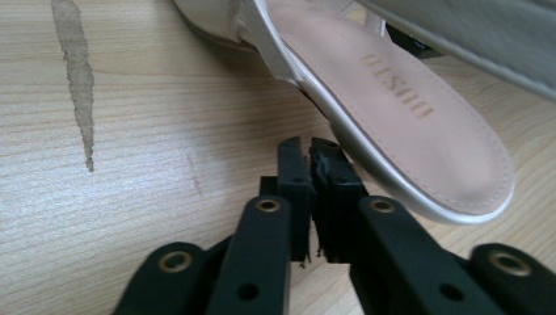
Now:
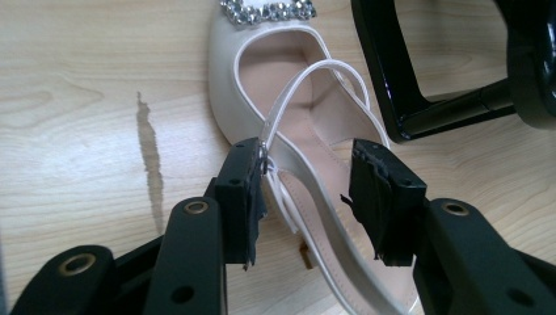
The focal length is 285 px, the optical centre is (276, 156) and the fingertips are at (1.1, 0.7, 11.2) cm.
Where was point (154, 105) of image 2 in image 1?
out of view
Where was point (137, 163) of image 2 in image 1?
[50, 48]
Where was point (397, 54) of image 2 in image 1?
out of view
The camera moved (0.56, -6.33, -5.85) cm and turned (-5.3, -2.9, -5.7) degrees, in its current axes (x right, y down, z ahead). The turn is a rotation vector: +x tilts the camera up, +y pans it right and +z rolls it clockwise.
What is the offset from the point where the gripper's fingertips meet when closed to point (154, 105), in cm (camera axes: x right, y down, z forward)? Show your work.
Match in image 1: out of view, so can't triangulate
Depth by eye ≈ 17.4 cm
Right of the camera = (x - centre x) × depth / focal length = (154 - 276) × 17.4 / 285 = -7.4 cm
Down from the camera = (y - centre y) × depth / focal length = (105 - 156) × 17.4 / 285 = -3.1 cm
From the fingertips = (right, down, depth) - fingertips = (-7.4, -3.1, 17.4) - (1.1, 0.7, 11.2) = (-8.5, -3.8, 6.2) cm
Would closing now pinch that exact spot? no
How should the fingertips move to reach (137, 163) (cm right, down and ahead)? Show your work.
Match in image 1: (50, 48)
Lens distortion: small
With the camera's turn undone = (50, 48) rotated by (5.3, 2.9, 5.7) degrees = (77, 0)
Disparity in y = 0 - 163 = -163 px
Pixels from centre = 0 - 156 = -156 px
Depth = (focal length × move down - pixels from centre × move ahead) / disparity = (285 × (-6.33) - (-156) × (-5.85)) / (-163) = (-1804.05 - 912.6) / (-163) = -2716.65 / (-163) = 16.7 cm
Right of the camera = (x - centre x) × depth / focal length = (137 - 276) × 16.7 / 285 = -8.1 cm
Down from the camera = (y - centre y) × depth / focal length = (163 - 156) × 16.7 / 285 = 0.4 cm
From the fingertips = (right, down, depth) - fingertips = (-8.1, 0.4, 16.7) - (1.1, 0.7, 11.2) = (-9.2, -0.3, 5.5) cm
Would closing now pinch that exact spot? no
